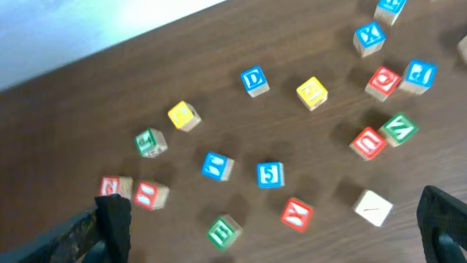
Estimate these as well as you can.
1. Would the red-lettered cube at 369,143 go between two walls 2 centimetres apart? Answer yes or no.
No
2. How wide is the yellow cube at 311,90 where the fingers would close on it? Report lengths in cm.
3
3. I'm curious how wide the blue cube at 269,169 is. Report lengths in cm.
3
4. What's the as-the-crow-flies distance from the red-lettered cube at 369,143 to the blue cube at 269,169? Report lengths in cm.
13
